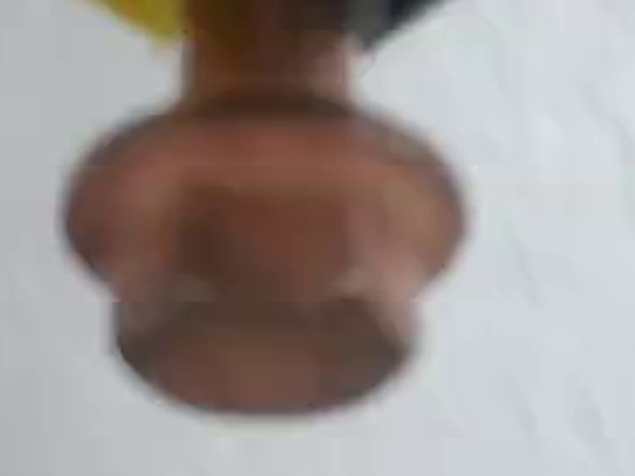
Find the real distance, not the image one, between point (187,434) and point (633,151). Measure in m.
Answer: about 0.152 m
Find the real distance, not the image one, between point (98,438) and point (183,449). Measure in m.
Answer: about 0.028 m
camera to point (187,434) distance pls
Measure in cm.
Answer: about 28.7 cm
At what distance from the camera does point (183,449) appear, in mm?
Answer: about 287 mm
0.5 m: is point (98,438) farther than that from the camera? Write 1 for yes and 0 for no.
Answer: 0
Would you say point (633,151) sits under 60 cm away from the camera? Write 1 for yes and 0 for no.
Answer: 1
